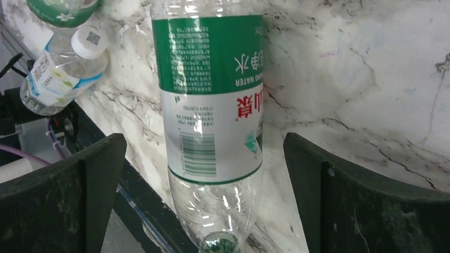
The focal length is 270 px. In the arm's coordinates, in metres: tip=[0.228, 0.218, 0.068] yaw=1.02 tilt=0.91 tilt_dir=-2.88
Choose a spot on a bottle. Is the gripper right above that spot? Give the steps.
Bottle: pixel (69, 64)
Spot straight below the gripper: (202, 137)
Gap right in the picture: about -0.196 m
Gap up in the picture: about 0.018 m
Picture right, in the arm's axes = (cos(yaw), sin(yaw)) = (cos(1.02), sin(1.02)) = (0.523, 0.852)
Picture up, in the arm's axes = (-sin(yaw), cos(yaw)) = (-0.852, 0.523)
Move = gap right * picture right + gap up * picture up = -0.196 * (0.523, 0.852) + 0.018 * (-0.852, 0.523) = (-0.118, -0.158) m
Goal = tip + move = (0.228, 0.218) + (-0.118, -0.158) = (0.110, 0.060) m
Length of the move = sqrt((-0.118)^2 + (-0.158)^2) = 0.197 m
Lined up (within 0.02 m)? 0.197 >= 0.02, so no
